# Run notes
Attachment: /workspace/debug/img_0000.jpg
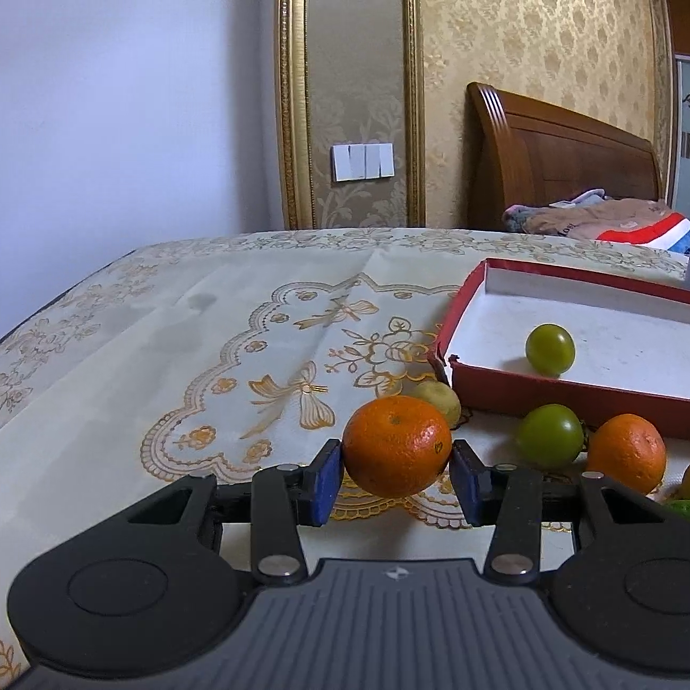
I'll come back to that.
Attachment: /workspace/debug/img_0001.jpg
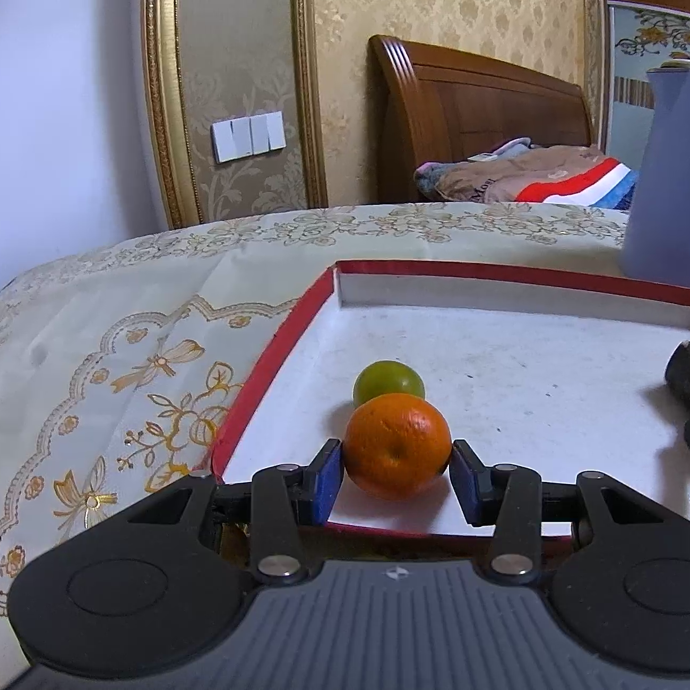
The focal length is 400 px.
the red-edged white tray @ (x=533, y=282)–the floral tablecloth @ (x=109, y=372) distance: 31.9cm
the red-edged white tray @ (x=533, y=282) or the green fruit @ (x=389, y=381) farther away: the red-edged white tray
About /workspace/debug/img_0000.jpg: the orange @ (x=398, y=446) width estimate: 3.9cm
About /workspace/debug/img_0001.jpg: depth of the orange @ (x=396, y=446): 13.4cm
